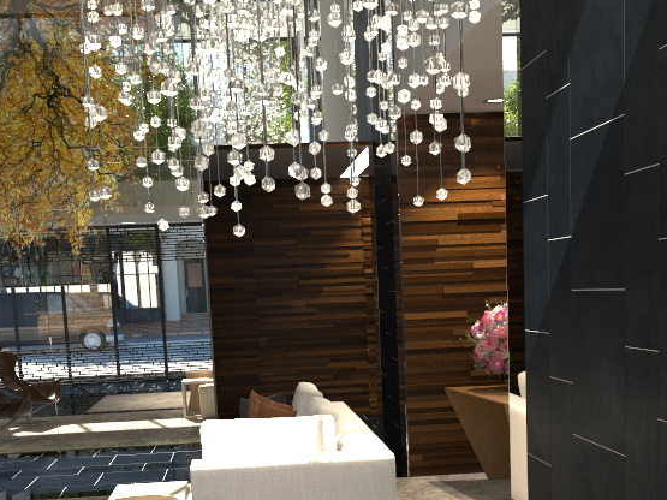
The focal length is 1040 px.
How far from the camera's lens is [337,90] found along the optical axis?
3.34 m

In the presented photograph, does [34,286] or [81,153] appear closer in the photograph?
[81,153]

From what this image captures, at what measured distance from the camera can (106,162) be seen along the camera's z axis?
8.42 metres

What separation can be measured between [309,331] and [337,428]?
643cm

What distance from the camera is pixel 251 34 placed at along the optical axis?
949 cm

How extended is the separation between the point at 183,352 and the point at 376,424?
116 inches

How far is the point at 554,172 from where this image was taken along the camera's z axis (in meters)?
4.21

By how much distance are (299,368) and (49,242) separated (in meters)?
4.58

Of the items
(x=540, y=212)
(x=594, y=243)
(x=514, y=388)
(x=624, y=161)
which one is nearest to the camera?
(x=624, y=161)

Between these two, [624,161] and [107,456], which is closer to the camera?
[624,161]

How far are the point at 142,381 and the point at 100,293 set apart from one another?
85 centimetres

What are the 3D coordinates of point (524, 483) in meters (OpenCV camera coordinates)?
(0.88, 1.07, 4.67)

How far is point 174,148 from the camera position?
11.6 feet

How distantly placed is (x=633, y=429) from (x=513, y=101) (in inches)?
75.5

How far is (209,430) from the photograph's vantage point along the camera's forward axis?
208 inches

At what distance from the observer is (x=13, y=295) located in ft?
30.2

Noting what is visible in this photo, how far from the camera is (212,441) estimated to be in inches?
208

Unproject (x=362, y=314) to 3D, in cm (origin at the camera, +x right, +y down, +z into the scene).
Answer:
(34, 77, 1239)

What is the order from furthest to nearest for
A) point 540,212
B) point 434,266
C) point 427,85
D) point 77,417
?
point 77,417 > point 434,266 > point 427,85 > point 540,212

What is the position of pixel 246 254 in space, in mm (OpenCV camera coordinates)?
(-1008, 69, 12326)

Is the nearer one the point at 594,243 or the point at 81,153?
the point at 594,243

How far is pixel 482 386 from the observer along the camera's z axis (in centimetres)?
775

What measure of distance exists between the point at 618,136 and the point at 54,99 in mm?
5823
